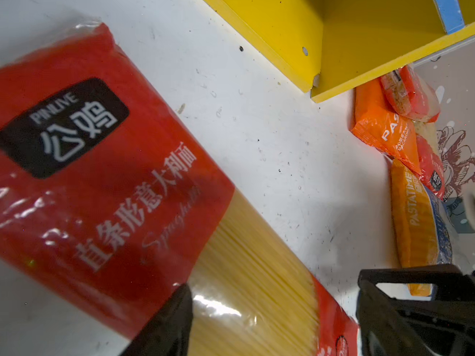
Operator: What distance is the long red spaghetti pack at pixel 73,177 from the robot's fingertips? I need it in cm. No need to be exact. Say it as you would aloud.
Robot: Nine centimetres
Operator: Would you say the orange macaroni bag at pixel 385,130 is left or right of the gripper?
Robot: Right
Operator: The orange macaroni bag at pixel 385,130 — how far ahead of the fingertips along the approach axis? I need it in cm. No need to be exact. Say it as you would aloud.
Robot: Twenty-seven centimetres
